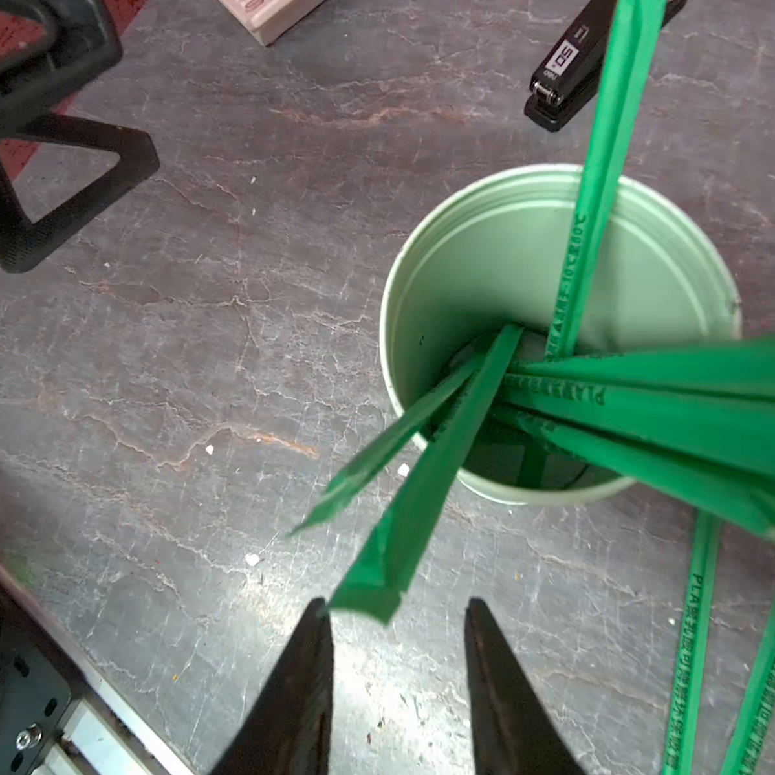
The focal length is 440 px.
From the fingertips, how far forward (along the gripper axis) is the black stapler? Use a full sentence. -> The fingertips would draw level with the black stapler after a forward move of 289 millimeters.
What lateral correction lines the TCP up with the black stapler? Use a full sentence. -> Centering the tool tip on the black stapler calls for a sideways translation of 109 millimeters right.
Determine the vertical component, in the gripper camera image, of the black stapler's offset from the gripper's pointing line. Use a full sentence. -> In the end effector frame, the vertical misalignment between the approach axis and the black stapler is 128 millimeters up.
